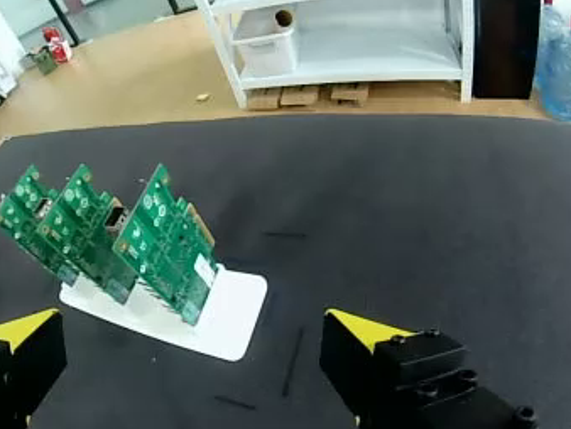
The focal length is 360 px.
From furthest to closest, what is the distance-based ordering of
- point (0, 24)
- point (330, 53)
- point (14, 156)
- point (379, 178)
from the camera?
point (0, 24), point (330, 53), point (14, 156), point (379, 178)

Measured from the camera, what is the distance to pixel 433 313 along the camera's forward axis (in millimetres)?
259

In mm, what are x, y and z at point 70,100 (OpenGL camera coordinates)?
(-1745, 947, -2447)

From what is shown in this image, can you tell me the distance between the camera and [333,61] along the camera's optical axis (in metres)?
1.552

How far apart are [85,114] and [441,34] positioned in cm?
235.3

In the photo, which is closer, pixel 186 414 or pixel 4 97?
pixel 186 414

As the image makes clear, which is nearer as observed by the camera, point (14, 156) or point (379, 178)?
point (379, 178)

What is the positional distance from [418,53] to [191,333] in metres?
1.623

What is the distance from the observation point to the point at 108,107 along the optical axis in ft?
7.057

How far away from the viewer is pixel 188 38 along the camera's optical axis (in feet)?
8.457

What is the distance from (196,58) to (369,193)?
2316 millimetres

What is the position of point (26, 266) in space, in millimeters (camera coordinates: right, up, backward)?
(-343, -77, -386)

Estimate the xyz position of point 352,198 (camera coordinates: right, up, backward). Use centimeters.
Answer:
(6.6, 1.5, -34.8)

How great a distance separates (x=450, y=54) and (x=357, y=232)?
1.513 m

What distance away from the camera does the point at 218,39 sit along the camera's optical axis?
1454 millimetres

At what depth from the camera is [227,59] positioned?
1539 mm

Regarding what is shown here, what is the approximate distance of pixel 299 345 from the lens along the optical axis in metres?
0.269

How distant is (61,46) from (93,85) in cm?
141.8

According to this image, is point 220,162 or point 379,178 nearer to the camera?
point 379,178

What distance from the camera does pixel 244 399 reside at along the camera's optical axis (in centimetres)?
24.8

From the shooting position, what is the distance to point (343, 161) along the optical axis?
0.379 meters

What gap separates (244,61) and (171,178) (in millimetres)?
1342

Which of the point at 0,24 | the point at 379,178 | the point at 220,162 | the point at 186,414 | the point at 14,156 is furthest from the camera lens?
the point at 0,24
